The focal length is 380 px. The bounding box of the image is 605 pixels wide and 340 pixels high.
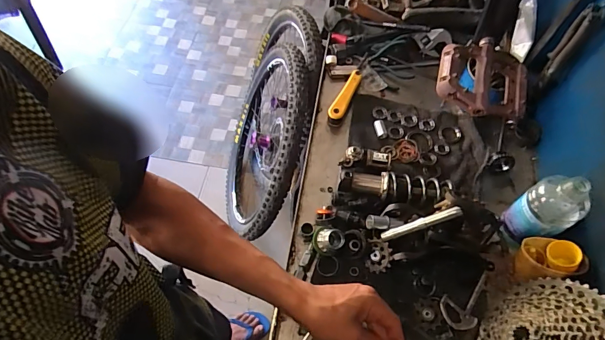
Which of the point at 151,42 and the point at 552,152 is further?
the point at 151,42

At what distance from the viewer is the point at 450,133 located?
0.738m

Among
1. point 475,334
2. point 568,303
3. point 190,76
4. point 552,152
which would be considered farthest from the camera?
point 190,76

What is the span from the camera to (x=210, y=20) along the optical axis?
2.075m

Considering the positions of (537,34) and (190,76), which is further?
(190,76)

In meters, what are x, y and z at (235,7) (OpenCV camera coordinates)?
(-0.378, -0.916, 2.131)

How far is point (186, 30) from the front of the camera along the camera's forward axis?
202.7 cm

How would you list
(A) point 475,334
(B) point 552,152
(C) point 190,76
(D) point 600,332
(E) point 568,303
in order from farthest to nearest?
1. (C) point 190,76
2. (B) point 552,152
3. (A) point 475,334
4. (E) point 568,303
5. (D) point 600,332

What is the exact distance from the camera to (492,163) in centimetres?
69.6

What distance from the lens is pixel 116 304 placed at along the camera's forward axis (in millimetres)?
280

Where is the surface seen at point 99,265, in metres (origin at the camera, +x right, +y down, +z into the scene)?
(-0.139, 0.065, 0.258)

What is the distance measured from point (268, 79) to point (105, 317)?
1300 millimetres

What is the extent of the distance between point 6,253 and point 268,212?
2.917ft

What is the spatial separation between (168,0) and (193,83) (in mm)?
644

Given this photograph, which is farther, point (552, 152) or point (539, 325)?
point (552, 152)

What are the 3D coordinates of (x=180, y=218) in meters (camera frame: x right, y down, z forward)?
(-0.139, 0.055, 0.433)

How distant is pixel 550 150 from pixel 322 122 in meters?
0.423

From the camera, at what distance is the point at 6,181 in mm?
215

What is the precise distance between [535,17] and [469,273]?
0.515m

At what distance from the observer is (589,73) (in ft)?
2.002

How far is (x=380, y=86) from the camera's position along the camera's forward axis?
790mm

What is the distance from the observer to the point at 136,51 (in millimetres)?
1954

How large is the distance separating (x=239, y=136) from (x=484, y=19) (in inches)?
49.52
